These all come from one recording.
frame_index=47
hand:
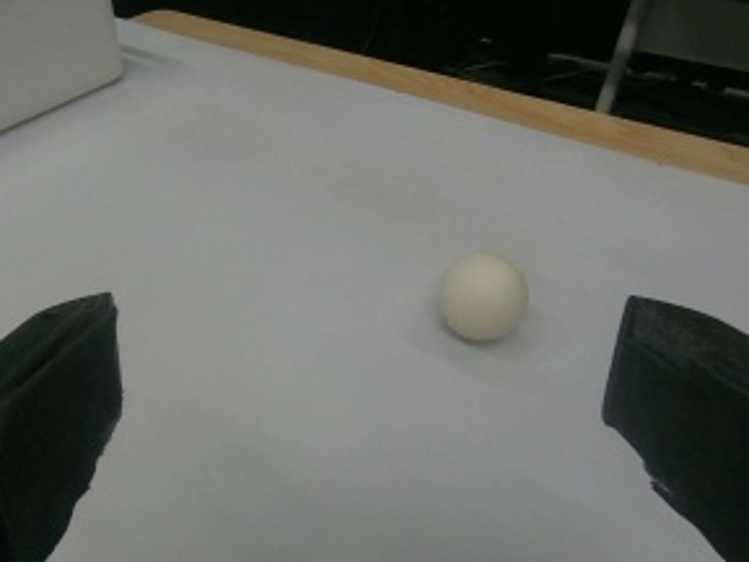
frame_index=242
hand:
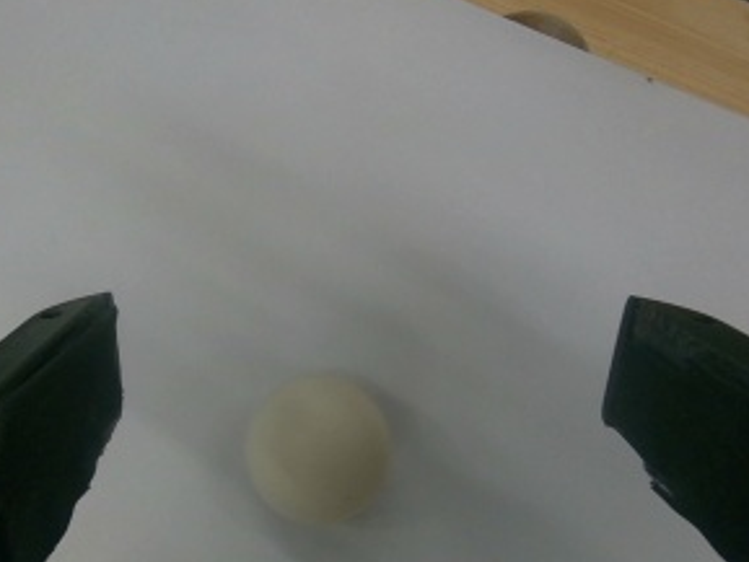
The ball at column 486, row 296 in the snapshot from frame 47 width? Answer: Measured across, the ball at column 486, row 296 in the snapshot from frame 47 comes to 3.9 centimetres.
